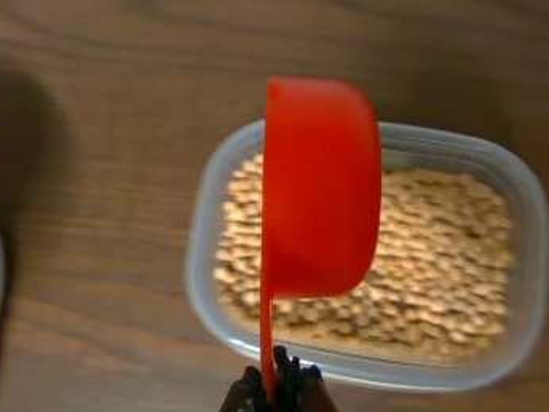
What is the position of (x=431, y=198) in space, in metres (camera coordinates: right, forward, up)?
(0.078, 0.261, 0.003)

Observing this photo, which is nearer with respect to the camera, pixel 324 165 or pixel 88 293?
pixel 324 165

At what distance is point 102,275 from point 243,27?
0.186m

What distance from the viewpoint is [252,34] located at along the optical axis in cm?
34.9

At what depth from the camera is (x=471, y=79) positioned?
0.328 metres

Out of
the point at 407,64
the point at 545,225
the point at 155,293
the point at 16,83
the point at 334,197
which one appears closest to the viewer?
the point at 334,197

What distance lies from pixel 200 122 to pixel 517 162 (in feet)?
0.624

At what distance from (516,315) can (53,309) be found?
10.26 inches

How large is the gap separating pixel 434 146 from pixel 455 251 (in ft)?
0.172

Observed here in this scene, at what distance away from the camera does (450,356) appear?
23.6cm

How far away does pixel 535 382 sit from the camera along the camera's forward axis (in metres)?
0.282

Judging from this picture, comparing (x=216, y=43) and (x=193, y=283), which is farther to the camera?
(x=216, y=43)

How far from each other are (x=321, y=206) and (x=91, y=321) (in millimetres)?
252

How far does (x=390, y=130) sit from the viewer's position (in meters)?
0.250

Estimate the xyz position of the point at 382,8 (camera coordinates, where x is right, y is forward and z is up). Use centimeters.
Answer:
(7.0, 34.5, 12.8)

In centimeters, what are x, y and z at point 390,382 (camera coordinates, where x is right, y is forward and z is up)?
(5.1, 22.7, -7.8)

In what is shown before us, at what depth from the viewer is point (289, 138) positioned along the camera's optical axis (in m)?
0.106

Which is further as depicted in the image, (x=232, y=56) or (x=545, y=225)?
(x=232, y=56)

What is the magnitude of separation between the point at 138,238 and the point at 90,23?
0.160 meters

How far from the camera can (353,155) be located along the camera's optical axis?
0.107m

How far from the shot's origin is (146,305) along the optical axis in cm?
31.2

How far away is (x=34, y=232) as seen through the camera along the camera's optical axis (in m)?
0.330

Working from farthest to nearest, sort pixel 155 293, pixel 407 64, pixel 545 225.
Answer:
pixel 407 64 > pixel 155 293 > pixel 545 225
